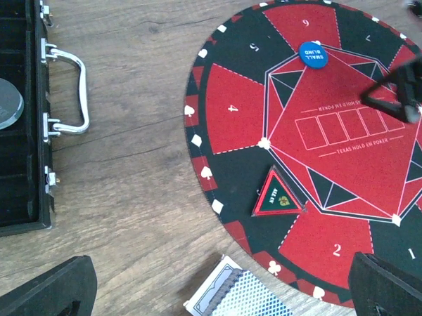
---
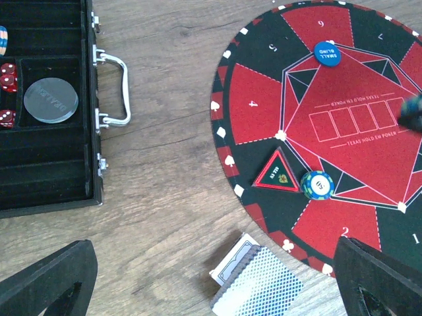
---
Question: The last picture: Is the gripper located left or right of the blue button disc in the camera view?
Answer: Left

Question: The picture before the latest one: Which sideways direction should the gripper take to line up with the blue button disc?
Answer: Right

